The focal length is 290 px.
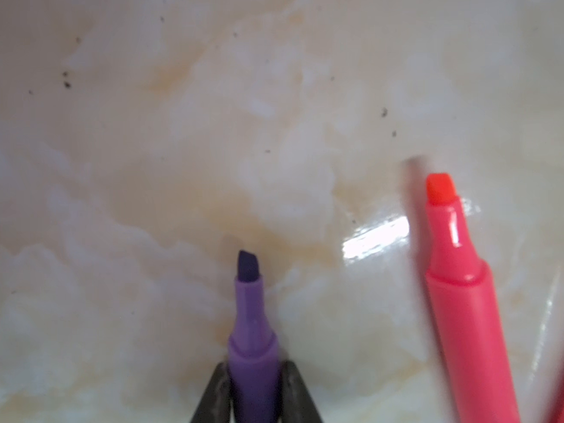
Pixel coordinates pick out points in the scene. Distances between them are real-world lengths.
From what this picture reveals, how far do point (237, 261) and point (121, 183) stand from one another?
0.117 feet

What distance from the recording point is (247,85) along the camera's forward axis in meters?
0.067

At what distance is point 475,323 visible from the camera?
0.076 metres

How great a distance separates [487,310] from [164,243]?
0.083m

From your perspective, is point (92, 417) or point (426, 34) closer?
point (426, 34)

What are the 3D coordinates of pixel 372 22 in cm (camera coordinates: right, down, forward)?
(1.9, -3.9, 6.5)

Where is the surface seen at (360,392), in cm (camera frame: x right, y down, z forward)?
(2.4, 5.2, 9.1)

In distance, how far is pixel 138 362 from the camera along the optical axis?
0.278ft

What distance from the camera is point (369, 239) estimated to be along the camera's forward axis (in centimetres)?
7.8

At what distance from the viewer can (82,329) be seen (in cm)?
8.1

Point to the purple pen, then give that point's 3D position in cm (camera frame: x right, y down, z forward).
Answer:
(250, 349), at (-0.9, 3.5, 7.8)

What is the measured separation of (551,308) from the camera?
86mm

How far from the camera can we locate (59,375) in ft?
0.280

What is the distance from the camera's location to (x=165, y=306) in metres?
0.080

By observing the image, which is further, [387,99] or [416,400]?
[416,400]

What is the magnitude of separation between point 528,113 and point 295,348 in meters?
0.080

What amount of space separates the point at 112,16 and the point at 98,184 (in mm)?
37
